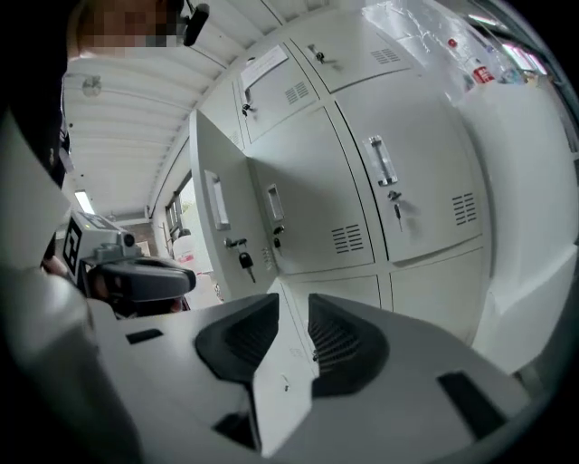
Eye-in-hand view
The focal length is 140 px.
depth from camera for point (227, 244)
[A] 220 mm
[B] 27 mm
[C] 110 mm
[D] 55 mm

A

depth from camera for the door at (222, 227)
[A] 28 mm
[B] 110 mm
[C] 56 mm
[D] 218 mm

D

depth from camera for point (388, 275)
[A] 131 mm
[B] 61 mm
[C] 604 mm
[D] 281 mm

D

